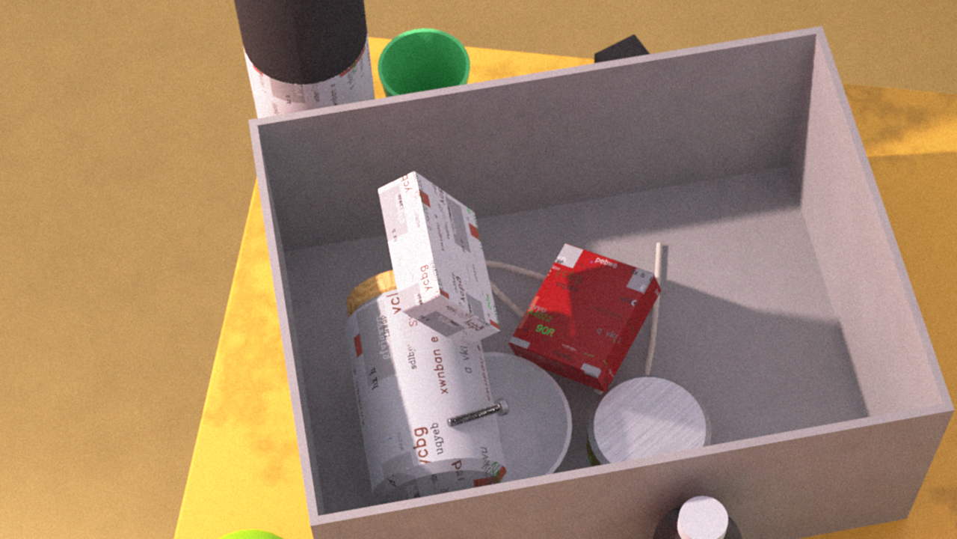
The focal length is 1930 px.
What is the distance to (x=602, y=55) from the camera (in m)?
1.480

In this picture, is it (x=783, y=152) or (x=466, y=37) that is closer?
(x=783, y=152)

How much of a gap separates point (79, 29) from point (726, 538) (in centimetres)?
139.4

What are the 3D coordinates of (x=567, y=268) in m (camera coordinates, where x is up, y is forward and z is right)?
(0.001, 1.374, 0.063)

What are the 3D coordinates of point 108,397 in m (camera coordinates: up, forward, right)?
(-0.139, 2.101, -0.401)

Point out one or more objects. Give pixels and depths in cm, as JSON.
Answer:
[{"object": "can", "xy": [645, 420], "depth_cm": 133.0}]

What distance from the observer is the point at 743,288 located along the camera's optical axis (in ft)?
4.679

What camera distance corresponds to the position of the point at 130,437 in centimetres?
207.6

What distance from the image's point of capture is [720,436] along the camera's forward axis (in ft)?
4.482

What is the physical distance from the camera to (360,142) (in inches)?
52.98

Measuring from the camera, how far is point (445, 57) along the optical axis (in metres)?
1.468

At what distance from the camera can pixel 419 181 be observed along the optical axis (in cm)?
125.1

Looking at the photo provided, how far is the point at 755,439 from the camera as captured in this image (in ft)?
3.875

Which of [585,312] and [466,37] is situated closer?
[585,312]

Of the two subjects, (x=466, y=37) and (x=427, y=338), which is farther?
(x=466, y=37)

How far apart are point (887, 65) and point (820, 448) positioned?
1189mm

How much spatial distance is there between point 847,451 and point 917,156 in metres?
0.354

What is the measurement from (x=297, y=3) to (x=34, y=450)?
95.2 cm
